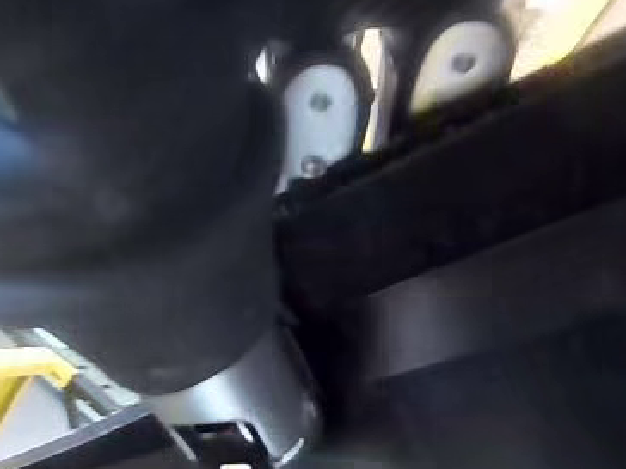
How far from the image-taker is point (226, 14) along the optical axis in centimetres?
6.1

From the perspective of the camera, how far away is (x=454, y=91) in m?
0.092

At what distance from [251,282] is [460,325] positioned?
69 millimetres

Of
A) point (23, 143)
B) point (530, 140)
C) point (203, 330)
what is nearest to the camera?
point (23, 143)

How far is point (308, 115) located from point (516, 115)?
59mm

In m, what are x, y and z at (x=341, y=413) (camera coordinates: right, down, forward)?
(0.007, 0.047, 0.136)

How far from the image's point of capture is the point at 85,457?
6.37 inches

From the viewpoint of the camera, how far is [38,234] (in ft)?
0.215

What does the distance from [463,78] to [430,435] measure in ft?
0.307

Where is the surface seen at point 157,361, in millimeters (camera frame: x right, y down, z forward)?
(-27, 22, 88)

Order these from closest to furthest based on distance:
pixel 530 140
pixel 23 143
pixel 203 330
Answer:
pixel 23 143, pixel 203 330, pixel 530 140

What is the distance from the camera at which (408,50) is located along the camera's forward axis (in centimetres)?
8.2

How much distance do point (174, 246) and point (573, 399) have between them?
0.117 m

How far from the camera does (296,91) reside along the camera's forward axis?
0.286 feet

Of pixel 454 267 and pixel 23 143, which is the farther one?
pixel 454 267

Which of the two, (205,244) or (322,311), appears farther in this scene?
(322,311)

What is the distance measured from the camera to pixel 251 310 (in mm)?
90

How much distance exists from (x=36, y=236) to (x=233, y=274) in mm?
29

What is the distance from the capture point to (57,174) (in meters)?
0.060

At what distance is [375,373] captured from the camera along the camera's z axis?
0.137 metres

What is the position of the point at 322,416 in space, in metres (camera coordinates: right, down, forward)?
(0.002, 0.047, 0.131)

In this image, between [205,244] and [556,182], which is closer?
[205,244]

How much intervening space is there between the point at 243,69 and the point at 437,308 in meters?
0.089
